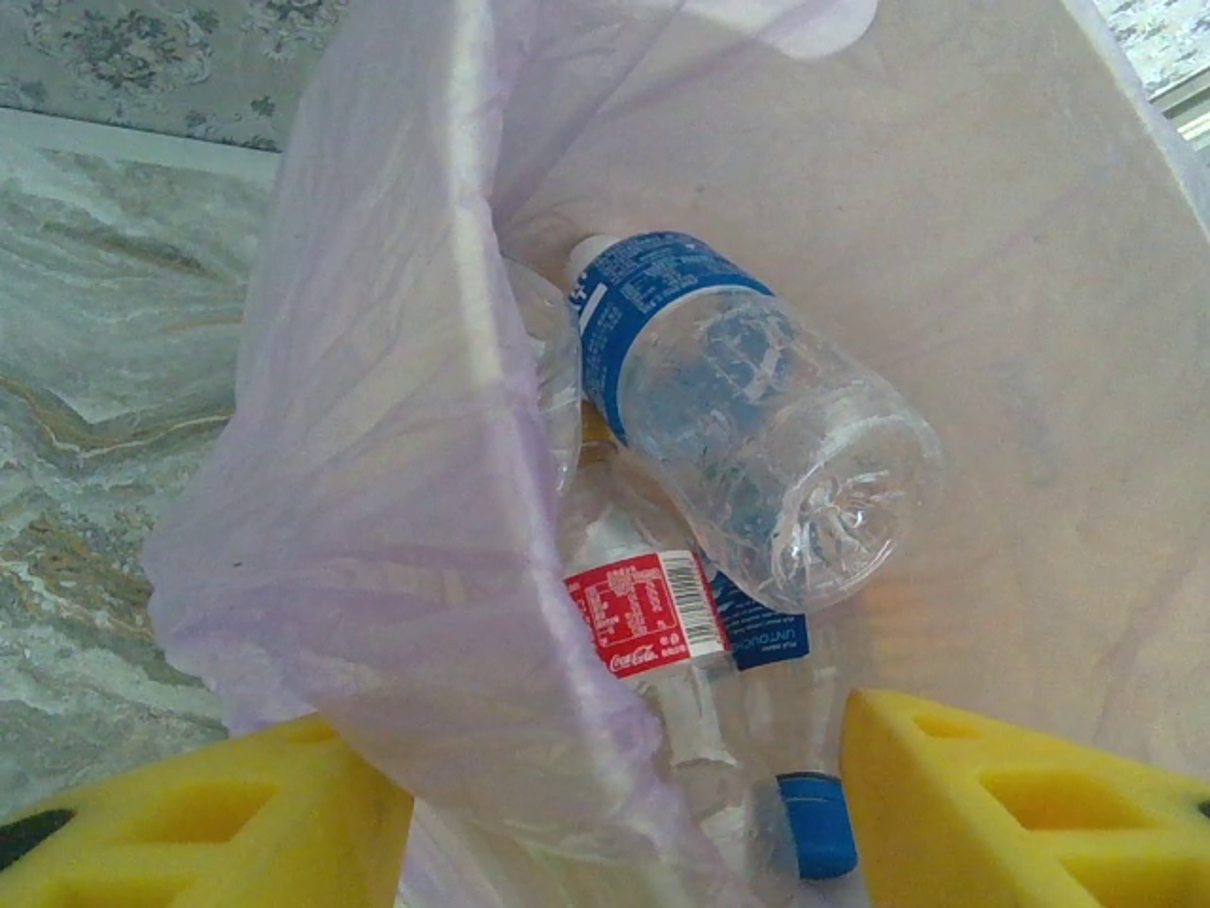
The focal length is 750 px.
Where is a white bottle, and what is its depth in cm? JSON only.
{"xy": [800, 468], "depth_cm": 16.3}
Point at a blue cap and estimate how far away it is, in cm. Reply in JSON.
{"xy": [813, 795], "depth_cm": 24.9}
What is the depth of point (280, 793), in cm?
6.7
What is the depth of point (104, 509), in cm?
29.4
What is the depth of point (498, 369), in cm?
6.5
